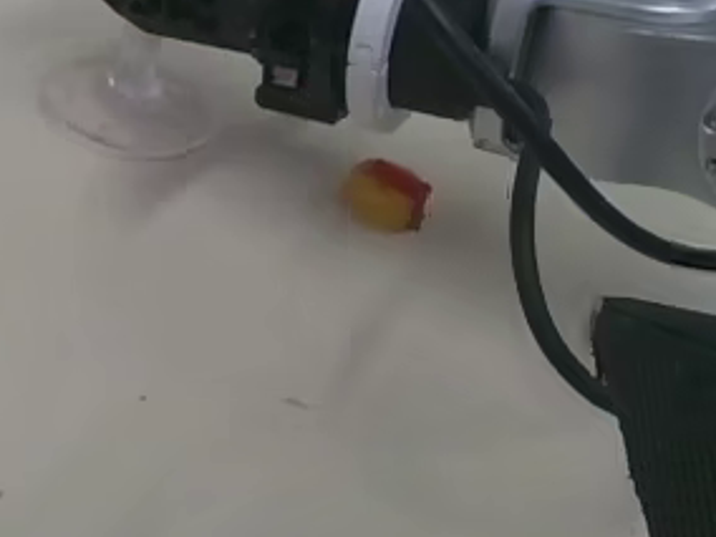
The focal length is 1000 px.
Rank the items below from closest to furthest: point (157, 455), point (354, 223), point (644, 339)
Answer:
point (644, 339)
point (157, 455)
point (354, 223)

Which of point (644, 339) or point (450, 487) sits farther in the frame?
point (450, 487)

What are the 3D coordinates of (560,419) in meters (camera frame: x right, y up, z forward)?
(0.061, -0.047, 0.320)

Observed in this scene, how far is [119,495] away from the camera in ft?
0.818

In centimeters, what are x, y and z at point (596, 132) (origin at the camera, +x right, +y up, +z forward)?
(6.6, 3.9, 29.4)

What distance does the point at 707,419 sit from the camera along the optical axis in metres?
0.090

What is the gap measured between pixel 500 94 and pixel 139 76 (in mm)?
163

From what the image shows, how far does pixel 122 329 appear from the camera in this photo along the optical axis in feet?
0.955

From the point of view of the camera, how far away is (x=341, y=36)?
299mm

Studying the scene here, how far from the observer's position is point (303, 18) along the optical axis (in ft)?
0.997

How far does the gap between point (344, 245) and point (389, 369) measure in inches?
2.24

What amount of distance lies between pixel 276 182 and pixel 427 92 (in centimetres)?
8.7

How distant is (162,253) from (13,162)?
0.066 metres

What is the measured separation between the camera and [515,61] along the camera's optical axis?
11.35 inches

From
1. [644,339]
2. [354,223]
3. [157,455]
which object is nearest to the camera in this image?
[644,339]

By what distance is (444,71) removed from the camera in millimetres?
295

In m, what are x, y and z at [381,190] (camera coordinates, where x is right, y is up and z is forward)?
(0.008, 0.028, 0.360)

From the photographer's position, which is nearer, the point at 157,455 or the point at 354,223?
the point at 157,455

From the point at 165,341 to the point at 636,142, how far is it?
0.146 meters

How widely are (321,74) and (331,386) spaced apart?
0.096 m

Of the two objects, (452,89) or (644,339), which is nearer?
(644,339)

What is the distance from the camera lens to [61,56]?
39.0 cm

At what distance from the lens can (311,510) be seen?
0.265 metres
